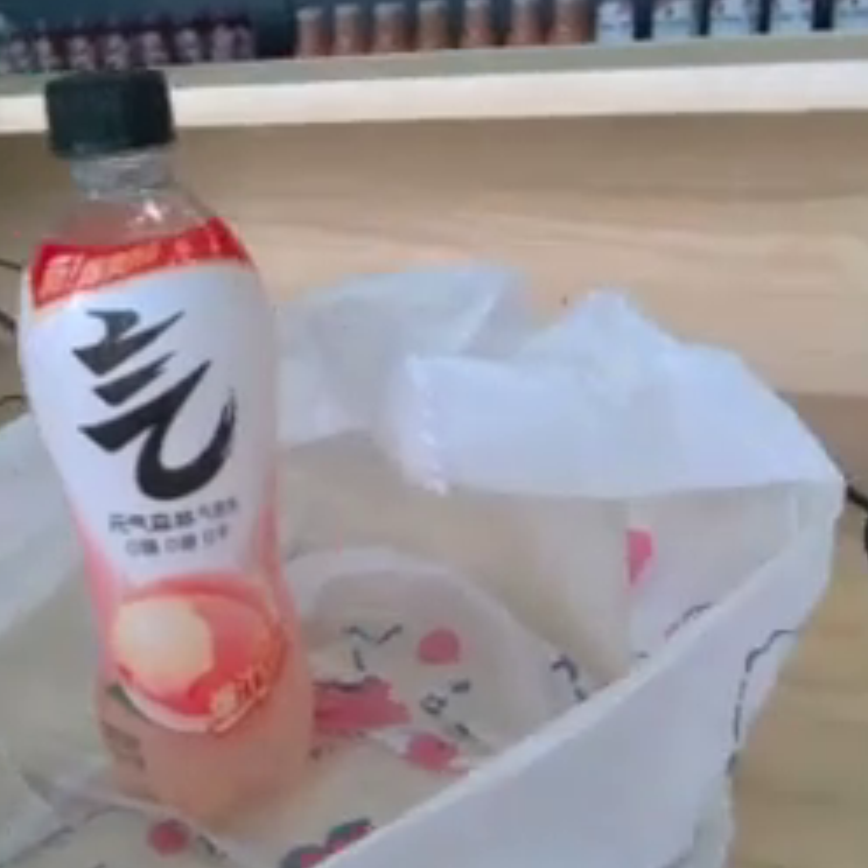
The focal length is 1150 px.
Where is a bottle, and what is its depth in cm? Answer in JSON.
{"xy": [152, 337], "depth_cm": 26.0}
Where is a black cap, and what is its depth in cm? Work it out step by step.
Position in the image: (103, 103)
Endpoints: (50, 118), (169, 106)
Size in pixels = sqrt((169 - 50)^2 + (118 - 106)^2) = 120 px
True size ≈ 2.7 cm
Depth = focal length * true size / size in pixels = 1150 * 2.7 / 120 = 25.9 cm
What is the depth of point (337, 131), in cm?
61.1
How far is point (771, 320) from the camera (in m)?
0.58
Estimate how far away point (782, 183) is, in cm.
53.7
